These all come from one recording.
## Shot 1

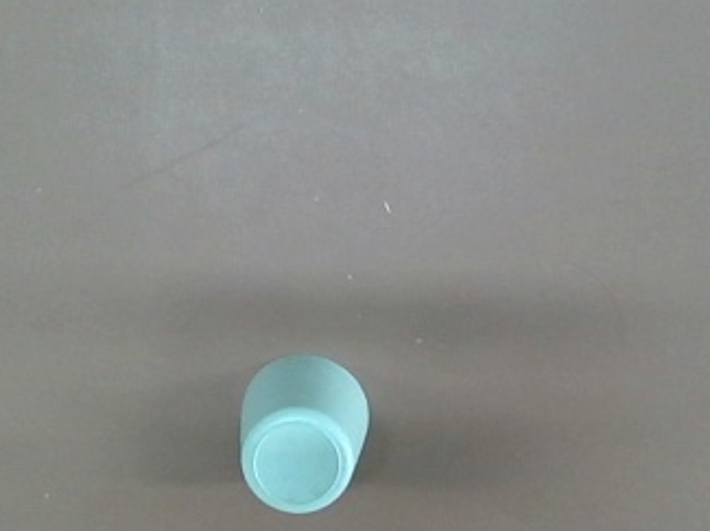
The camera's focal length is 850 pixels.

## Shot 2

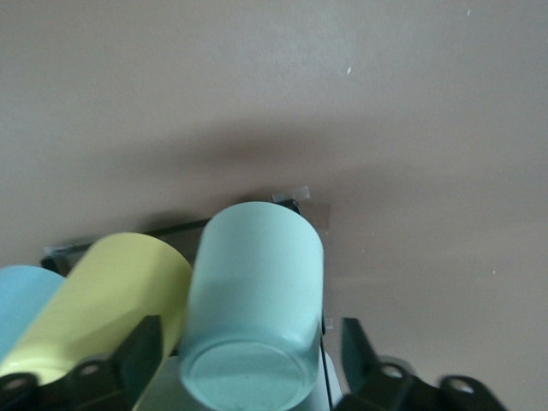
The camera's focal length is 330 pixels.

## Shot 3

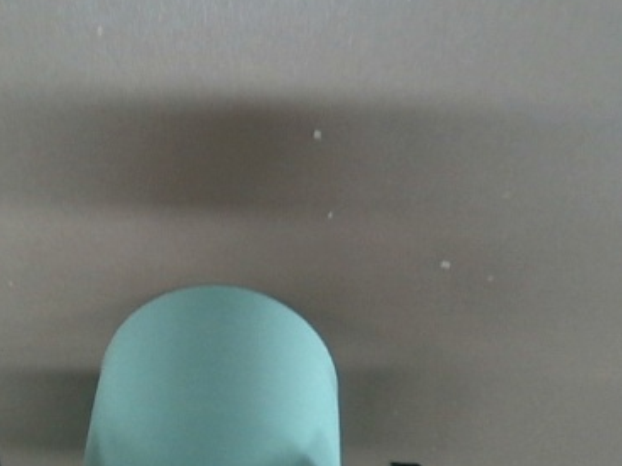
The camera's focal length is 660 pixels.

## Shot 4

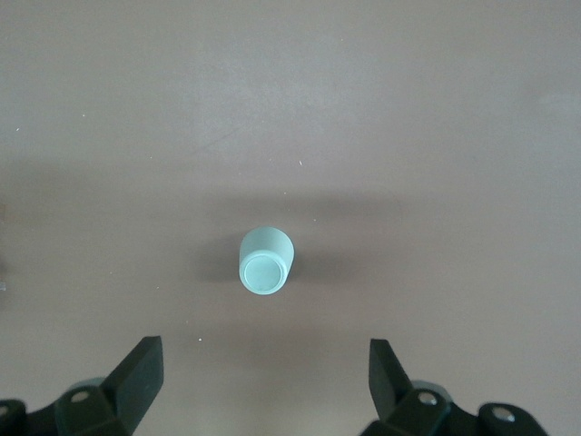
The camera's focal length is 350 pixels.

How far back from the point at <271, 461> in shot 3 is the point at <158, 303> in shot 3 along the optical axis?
Estimated 5.7 cm.
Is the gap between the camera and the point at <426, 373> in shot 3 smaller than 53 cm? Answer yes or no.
yes
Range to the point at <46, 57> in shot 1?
47.7 cm from the camera.
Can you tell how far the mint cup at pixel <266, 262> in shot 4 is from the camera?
Roughly 41.0 cm.
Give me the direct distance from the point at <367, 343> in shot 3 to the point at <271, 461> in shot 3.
Just about 7.9 cm.
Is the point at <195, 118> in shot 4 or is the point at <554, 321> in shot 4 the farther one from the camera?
The farther one is the point at <554, 321> in shot 4.
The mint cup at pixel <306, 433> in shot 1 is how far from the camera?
Its depth is about 41.7 cm.
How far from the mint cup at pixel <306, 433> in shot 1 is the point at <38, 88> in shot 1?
Somewhere around 24.5 cm.
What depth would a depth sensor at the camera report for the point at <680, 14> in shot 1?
Looks like 47.8 cm.
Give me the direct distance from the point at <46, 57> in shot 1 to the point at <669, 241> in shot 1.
36.9 cm
